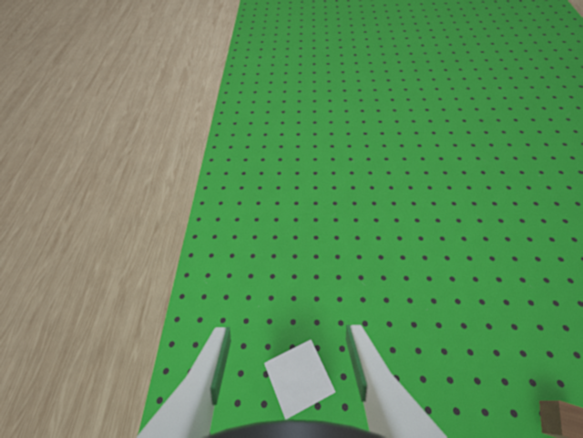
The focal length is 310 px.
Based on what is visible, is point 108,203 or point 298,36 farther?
point 108,203

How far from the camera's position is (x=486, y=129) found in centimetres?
48.7

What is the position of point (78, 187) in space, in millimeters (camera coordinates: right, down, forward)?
(-1022, -151, 1477)

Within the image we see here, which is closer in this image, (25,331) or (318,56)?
(318,56)

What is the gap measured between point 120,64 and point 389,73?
2046 mm

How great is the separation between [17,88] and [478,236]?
2.592 metres

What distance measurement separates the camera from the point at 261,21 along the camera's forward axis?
2.241ft

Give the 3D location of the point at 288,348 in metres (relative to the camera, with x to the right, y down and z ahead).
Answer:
(-0.003, 0.140, 0.335)

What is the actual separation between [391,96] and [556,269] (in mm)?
353

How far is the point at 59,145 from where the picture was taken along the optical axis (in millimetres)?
1629

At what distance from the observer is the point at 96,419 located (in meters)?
0.984

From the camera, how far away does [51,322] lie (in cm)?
115.0

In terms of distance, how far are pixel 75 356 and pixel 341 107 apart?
1219mm

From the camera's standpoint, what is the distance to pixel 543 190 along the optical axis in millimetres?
424

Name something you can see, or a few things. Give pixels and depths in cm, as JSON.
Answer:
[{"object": "block", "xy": [299, 379], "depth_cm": 27.6}]

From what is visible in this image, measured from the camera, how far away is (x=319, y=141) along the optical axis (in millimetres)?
489

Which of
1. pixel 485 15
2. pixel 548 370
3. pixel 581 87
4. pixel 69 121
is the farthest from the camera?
pixel 69 121

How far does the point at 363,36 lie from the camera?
635 mm
